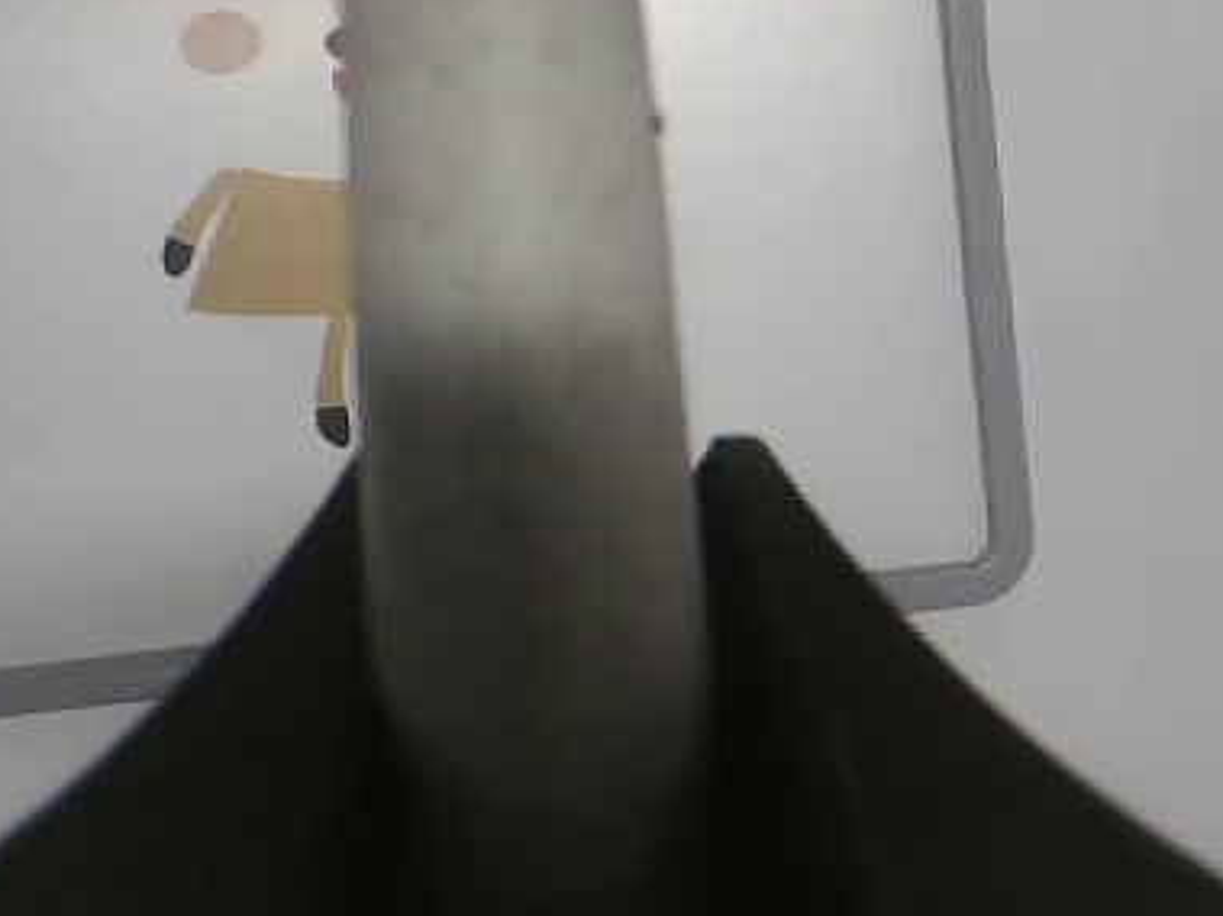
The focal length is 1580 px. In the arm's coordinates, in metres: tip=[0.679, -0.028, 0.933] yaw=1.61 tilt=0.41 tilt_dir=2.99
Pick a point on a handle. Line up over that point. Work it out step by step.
Handle: at (498, 104)
Spot straight below the gripper: (568, 568)
Offset right in the picture ≈ -0.007 m
Offset up in the picture ≈ 0.033 m
Picture right, in the arm's axes = (cos(yaw), sin(yaw)) = (cos(1.61), sin(1.61)) = (-0.039, 0.999)
Picture up, in the arm's axes = (-sin(yaw), cos(yaw)) = (-0.999, -0.039)
Move = offset right * picture right + offset up * picture up = -0.007 * (-0.039, 0.999) + 0.033 * (-0.999, -0.039) = (-0.033, -0.008) m
Target = tip + move = (0.679, -0.028) + (-0.033, -0.008) = (0.646, -0.036) m
Distance to move = sqrt((-0.033)^2 + (-0.008)^2) = 0.034 m
Lined up before moving (within 0.02 m)? 0.034 >= 0.02, so no
